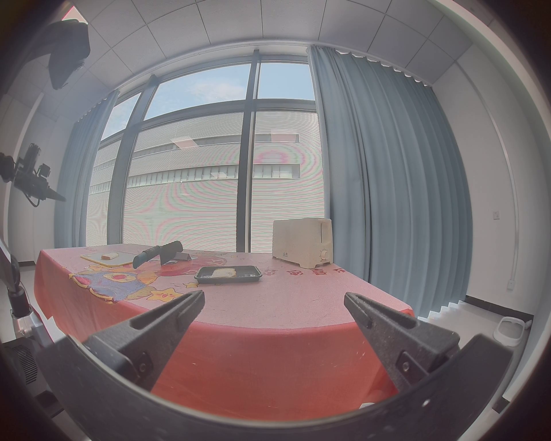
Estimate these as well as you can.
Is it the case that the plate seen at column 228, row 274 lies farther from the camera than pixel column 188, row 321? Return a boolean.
true

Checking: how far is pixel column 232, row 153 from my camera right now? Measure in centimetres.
approx. 114.9 cm

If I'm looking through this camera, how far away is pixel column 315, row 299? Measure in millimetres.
approx. 243 mm

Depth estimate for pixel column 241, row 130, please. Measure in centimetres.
approx. 115.7 cm

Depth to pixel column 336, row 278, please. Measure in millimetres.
approx. 347 mm

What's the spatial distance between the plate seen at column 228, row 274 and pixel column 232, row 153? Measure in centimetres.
approx. 108.9 cm

